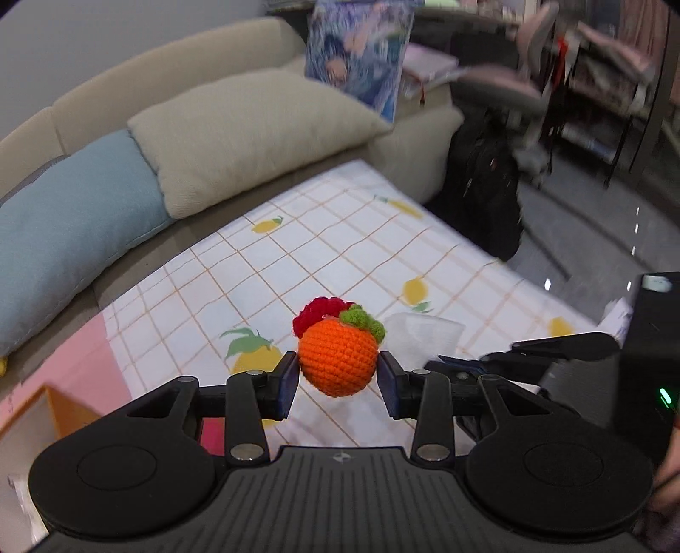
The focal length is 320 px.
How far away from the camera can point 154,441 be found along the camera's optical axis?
56mm

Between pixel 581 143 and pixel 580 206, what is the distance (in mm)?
484

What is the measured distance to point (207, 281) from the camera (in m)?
0.39

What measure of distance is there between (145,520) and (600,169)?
2.05 meters

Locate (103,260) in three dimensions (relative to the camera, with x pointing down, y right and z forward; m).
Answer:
(-0.036, -0.368, 0.386)

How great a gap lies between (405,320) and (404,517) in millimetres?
238

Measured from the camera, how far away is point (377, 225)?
17.53 inches

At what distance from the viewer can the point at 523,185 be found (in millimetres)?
1192

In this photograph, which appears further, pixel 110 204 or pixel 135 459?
pixel 110 204

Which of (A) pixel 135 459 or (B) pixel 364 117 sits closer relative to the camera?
(A) pixel 135 459

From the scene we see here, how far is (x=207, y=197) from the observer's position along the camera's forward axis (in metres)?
0.44

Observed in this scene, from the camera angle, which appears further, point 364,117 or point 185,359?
point 364,117

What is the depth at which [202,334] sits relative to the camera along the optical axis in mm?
341

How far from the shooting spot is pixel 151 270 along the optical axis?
0.44 metres

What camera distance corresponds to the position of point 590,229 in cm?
102.1

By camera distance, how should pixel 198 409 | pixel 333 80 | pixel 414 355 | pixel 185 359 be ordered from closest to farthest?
1. pixel 198 409
2. pixel 414 355
3. pixel 185 359
4. pixel 333 80

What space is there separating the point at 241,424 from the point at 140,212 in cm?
46.2

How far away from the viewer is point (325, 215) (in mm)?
463

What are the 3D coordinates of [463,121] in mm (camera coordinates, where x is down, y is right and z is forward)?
(-486, 363, 809)

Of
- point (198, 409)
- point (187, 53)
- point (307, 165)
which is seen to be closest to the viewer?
point (198, 409)

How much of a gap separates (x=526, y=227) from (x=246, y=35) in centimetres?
129.1

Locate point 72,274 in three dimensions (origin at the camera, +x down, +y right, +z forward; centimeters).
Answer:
(-1.5, -40.7, 34.8)

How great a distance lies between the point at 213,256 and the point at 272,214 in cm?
11.4
